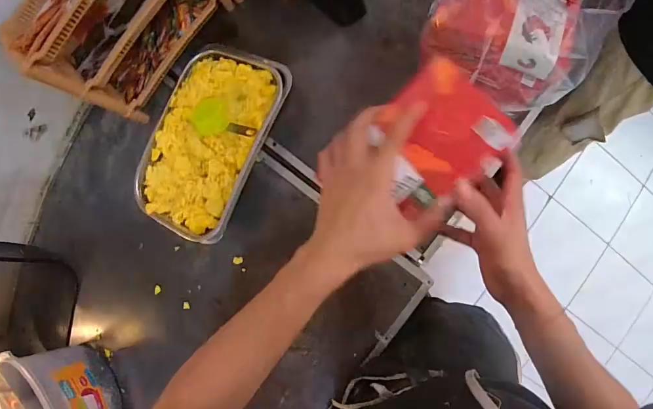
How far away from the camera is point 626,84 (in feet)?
1.850

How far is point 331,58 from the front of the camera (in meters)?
0.677

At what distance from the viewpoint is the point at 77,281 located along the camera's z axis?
2.447ft

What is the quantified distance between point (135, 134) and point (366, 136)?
1.816 ft

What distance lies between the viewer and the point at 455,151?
0.355m

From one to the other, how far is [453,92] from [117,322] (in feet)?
2.415

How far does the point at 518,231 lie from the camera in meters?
0.322

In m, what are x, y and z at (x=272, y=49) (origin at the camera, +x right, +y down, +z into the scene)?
(-0.114, -0.290, 0.721)

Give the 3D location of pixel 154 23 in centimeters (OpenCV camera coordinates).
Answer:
(-38.2, -37.3, 73.1)

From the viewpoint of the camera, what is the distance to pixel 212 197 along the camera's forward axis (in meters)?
0.635

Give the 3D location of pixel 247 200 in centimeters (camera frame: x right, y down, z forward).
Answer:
(-12.9, -0.8, 65.0)

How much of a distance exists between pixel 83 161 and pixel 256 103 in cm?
44.3

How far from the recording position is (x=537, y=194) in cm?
131.5

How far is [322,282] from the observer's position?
336 mm

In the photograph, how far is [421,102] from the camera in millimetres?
346
